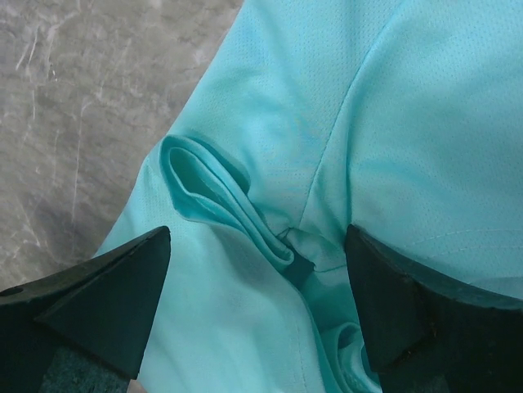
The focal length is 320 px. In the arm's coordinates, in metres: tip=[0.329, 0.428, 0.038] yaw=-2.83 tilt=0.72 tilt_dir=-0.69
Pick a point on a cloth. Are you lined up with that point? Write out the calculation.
Cloth: pixel (335, 114)
Where the gripper would land if it went straight down: (265, 227)
Gap right in the image ≈ 0.030 m
Gap up in the image ≈ 0.054 m
Image right, in the arm's axes = (cos(yaw), sin(yaw)) = (cos(-2.83), sin(-2.83)) = (-0.952, -0.307)
Image up, in the arm's axes = (-sin(yaw), cos(yaw)) = (0.307, -0.952)
Move = gap right × image right + gap up × image up = 0.030 × (-0.952, -0.307) + 0.054 × (0.307, -0.952) = (-0.012, -0.061) m
New position = tip + move = (0.329, 0.428) + (-0.012, -0.061) = (0.317, 0.367) m
Distance to move = √((-0.012)² + (-0.061)²) = 0.062 m
Lined up (within 0.02 m)? 0.062 ≥ 0.02, so no
